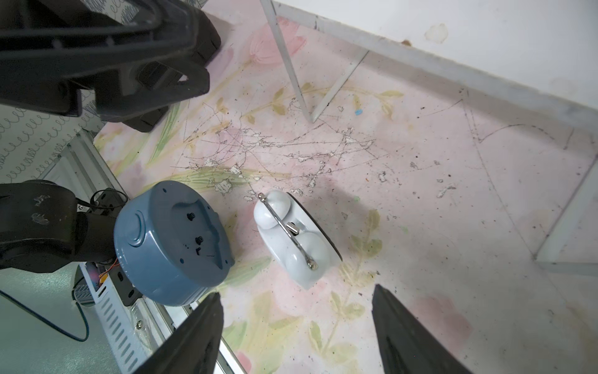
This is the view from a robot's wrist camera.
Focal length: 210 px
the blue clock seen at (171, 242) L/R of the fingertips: Left.
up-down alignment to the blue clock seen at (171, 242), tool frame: Down 41 millimeters.
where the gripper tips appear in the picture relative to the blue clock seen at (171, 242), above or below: Below.
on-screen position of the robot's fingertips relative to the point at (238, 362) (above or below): Above.
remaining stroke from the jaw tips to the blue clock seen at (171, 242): 83 millimeters.
